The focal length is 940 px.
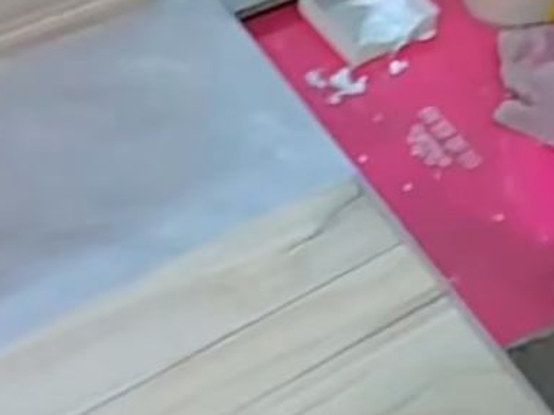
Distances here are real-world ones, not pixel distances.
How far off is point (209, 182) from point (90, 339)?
4.58 inches

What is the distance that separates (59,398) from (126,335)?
0.045 metres

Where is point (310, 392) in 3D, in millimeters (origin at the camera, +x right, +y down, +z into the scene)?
(17, 92, 470)

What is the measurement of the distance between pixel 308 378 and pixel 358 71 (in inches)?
9.92

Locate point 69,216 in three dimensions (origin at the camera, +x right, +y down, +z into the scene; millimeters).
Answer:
(-117, 5, 547)

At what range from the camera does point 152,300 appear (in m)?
0.513

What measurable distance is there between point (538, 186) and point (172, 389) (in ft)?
0.860

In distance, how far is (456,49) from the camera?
0.652 metres

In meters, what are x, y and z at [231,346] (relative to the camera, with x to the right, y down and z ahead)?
(-0.023, 0.072, 0.490)

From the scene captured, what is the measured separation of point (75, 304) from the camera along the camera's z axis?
0.514 m

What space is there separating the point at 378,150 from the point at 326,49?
0.321ft

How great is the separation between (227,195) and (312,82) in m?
0.130

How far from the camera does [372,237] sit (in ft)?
1.759

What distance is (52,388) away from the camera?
0.484 meters

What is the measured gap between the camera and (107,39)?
61.9 cm

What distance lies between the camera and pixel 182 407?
0.473 m

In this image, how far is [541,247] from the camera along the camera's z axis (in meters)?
0.552

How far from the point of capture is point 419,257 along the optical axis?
0.526 meters
